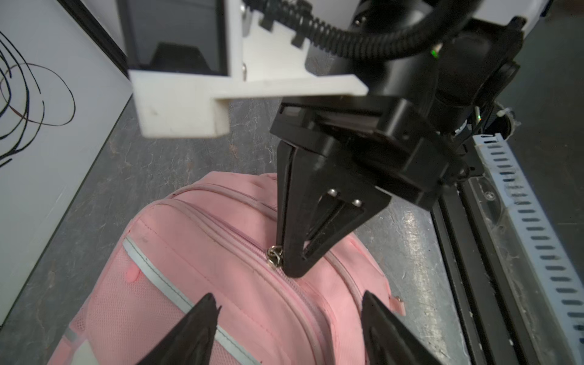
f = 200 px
Input: Is the gripper located left or right of the bag at <193, 245> in the camera view?
[A] right
[B] left
Output: A
Input: Is the metal zipper slider at <274, 251> within 9 centimetres of the gripper's fingertips by straight-line distance?
[A] No
[B] Yes
Output: B
Input: Determine whether a 5 centimetres forward translation of the gripper moves the fingertips beyond the point level with the bag at <193, 245>.
[A] No
[B] Yes
Output: A
